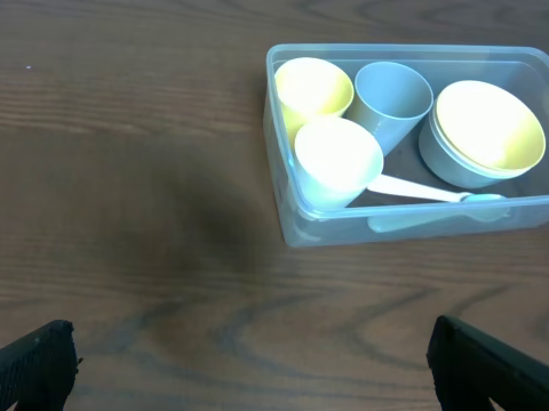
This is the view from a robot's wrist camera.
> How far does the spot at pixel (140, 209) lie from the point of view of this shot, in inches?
14.1 in
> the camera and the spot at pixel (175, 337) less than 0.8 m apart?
yes
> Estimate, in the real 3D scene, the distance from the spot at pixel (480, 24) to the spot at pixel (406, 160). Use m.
0.330 m
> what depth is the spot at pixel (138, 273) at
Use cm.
32.9 cm
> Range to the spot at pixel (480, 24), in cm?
60.7 cm
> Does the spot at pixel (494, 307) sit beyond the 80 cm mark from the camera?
no
